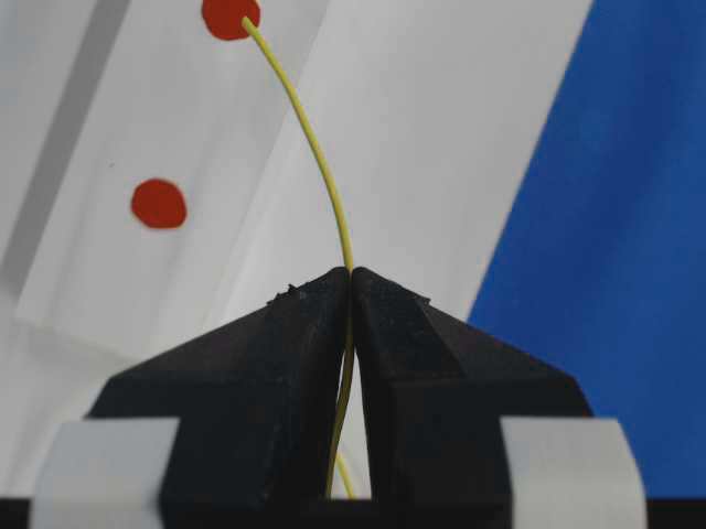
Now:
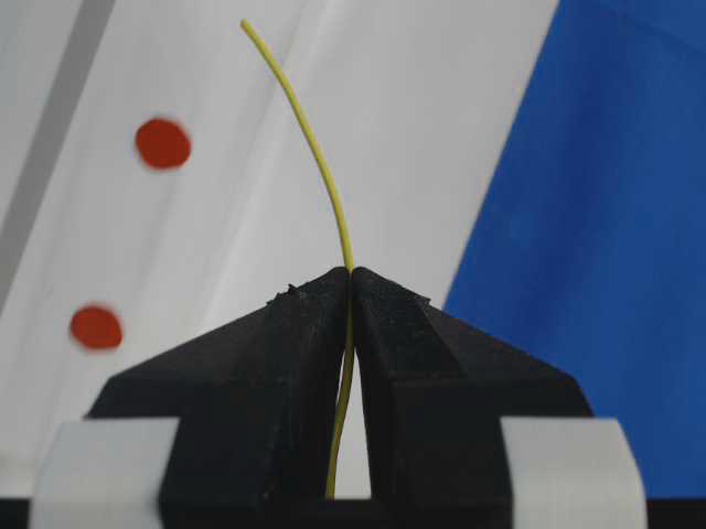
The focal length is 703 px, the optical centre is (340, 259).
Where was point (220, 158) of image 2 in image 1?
[289, 29]
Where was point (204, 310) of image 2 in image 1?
[265, 199]
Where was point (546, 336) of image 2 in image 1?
[615, 243]
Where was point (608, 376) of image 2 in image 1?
[677, 288]
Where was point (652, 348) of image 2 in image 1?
out of view
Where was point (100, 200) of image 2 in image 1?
[165, 69]
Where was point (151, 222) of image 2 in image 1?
[217, 95]
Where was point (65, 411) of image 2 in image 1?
[123, 294]
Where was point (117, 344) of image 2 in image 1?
[179, 224]
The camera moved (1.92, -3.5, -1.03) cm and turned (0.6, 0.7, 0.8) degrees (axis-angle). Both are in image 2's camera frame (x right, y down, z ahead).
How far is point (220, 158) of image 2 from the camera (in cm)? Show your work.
In image 1: (289, 29)
Lens distortion: small
With the camera's turn undone = (289, 29) rotated by (-0.6, -0.7, -0.8) degrees = (277, 38)
Shift in y = 38 - 158 = -120 px
Pixels from centre = 38 - 259 = -221 px
Depth = (focal length × move down - pixels from centre × move ahead) / shift = (703 × (-3.5) - (-221) × (-1.03)) / (-120) = (-2460.5 - 227.63) / (-120) = -2688.13 / (-120) = 22.4 cm
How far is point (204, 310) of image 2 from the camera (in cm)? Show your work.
In image 1: (265, 199)
Lens distortion: small
With the camera's turn undone = (265, 199) rotated by (-0.6, -0.7, -0.8) degrees = (256, 207)
Shift in y = 207 - 310 = -103 px
Pixels from centre = 207 - 259 = -52 px
Depth = (focal length × move down - pixels from centre × move ahead) / shift = (703 × (-3.5) - (-52) × (-1.03)) / (-103) = (-2460.5 - 53.56) / (-103) = -2514.06 / (-103) = 24.4 cm
